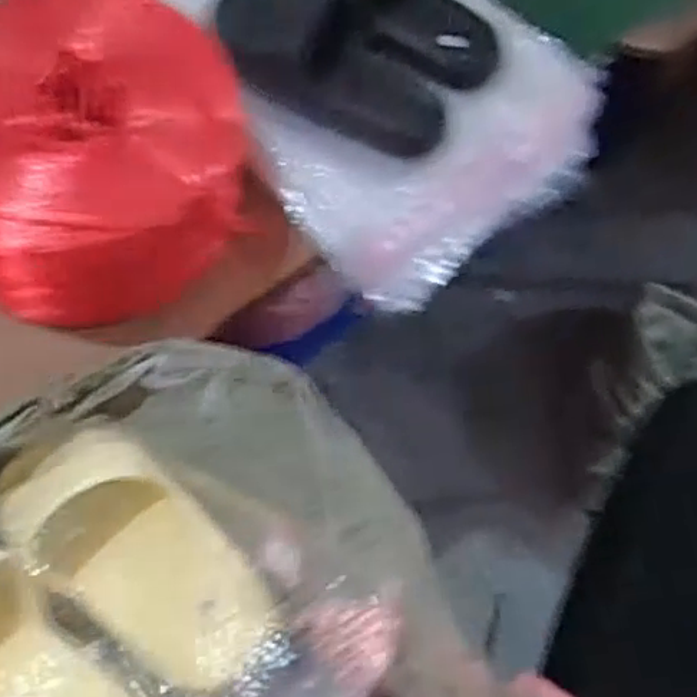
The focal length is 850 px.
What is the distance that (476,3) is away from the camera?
88.4 cm

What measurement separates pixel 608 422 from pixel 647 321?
22.0 cm

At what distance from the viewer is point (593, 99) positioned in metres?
0.882

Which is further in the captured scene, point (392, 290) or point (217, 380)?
point (392, 290)

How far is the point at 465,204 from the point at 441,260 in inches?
2.39

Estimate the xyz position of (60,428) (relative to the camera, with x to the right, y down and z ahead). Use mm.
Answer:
(-204, 57, 595)

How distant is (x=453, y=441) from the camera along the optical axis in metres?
1.429

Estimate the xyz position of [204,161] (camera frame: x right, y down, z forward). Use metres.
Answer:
(-0.117, -0.152, 0.683)

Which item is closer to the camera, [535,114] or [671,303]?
[535,114]

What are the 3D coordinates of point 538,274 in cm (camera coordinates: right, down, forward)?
(39.5, -15.4, 178.2)

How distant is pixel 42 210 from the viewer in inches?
26.45

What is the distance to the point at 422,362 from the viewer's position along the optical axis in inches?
56.63

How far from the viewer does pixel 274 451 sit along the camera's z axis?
0.547m

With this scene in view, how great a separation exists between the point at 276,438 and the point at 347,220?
11.36 inches

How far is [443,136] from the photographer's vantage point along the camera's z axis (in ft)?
2.746

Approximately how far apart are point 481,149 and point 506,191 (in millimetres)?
58

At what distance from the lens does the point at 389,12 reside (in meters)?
0.879

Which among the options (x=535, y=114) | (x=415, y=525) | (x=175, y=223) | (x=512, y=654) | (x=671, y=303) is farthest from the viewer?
(x=671, y=303)

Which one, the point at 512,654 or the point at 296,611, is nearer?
the point at 296,611

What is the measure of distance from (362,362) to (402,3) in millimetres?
673

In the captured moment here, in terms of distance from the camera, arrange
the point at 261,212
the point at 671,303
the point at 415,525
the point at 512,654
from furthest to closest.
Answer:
the point at 671,303, the point at 512,654, the point at 261,212, the point at 415,525

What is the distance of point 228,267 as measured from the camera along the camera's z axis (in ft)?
2.558

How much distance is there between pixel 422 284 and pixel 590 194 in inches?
39.51
